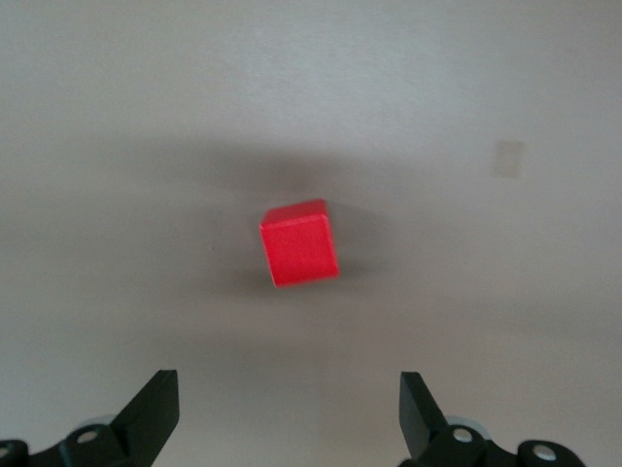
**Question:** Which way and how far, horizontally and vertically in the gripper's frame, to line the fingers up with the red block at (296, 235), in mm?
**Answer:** left by 2 mm, up by 54 mm

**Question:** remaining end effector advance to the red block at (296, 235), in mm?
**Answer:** 109 mm

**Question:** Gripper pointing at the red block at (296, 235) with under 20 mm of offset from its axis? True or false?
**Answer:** false

